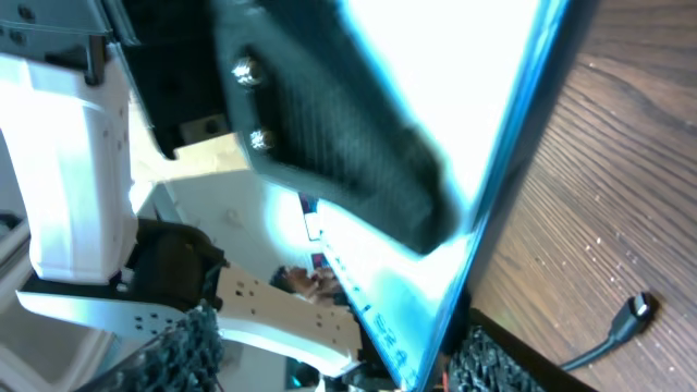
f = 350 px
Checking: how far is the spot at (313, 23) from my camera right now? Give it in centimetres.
Maybe 6.8 cm.
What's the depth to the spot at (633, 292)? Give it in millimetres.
It's about 161 mm away.
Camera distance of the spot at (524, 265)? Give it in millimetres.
I'd say 255 mm.
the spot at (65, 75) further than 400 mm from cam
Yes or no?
No
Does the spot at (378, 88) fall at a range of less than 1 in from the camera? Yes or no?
No
